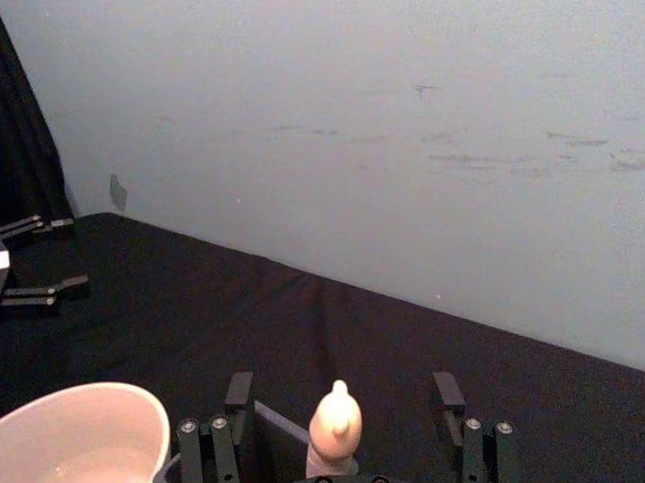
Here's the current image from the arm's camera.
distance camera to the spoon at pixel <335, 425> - 13.4 centimeters
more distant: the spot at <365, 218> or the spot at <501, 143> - The spot at <365, 218>
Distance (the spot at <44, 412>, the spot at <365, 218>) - 32.7 centimeters
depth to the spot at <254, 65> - 48.1 centimeters
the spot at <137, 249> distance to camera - 67.3 centimeters
